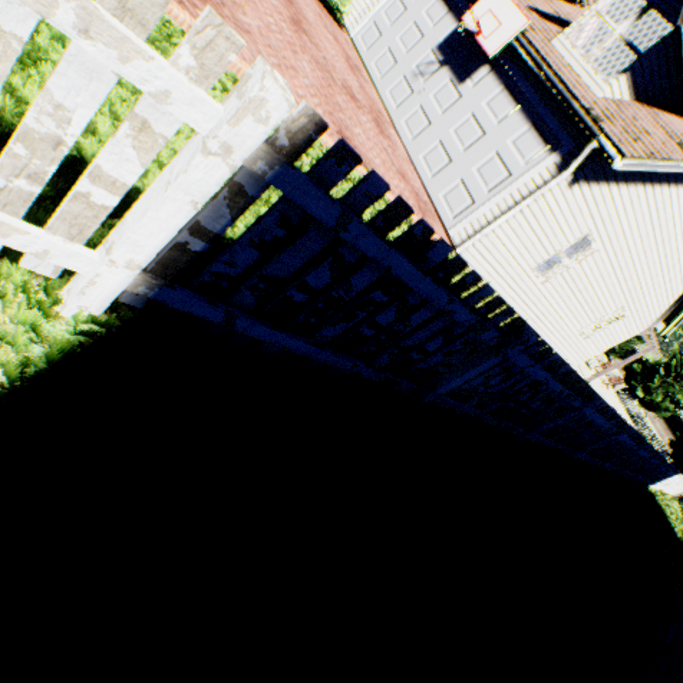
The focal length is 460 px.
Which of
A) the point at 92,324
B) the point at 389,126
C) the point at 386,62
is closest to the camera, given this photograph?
the point at 92,324

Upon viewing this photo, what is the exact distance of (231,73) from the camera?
18.0 ft

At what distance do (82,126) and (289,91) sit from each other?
664 millimetres

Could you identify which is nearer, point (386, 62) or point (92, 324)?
point (92, 324)

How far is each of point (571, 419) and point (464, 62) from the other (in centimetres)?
999

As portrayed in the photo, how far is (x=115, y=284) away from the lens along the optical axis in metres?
2.04

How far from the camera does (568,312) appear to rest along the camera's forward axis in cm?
1365

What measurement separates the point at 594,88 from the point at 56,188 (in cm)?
1074

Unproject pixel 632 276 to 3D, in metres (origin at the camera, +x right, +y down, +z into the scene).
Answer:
(8.45, -1.87, 12.82)

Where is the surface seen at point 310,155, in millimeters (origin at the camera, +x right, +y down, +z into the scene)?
(-354, -2333, 6143)

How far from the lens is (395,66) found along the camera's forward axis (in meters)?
13.7

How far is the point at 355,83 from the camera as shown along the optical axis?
38.9ft

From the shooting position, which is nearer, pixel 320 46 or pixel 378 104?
pixel 320 46

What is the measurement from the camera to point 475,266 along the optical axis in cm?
1069

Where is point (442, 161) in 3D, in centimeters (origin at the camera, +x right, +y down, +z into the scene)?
(253, -435, 1148)

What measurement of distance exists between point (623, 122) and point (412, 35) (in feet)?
23.3

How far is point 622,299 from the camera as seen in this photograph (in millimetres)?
13824

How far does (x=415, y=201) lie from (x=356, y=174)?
3.27 meters

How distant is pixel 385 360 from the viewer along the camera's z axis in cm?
334

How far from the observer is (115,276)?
200 centimetres

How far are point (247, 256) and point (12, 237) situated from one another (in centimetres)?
85

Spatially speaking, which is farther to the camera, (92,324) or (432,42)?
(432,42)

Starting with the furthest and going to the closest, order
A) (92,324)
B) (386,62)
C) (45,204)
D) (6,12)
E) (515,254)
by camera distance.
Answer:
(386,62), (515,254), (45,204), (92,324), (6,12)
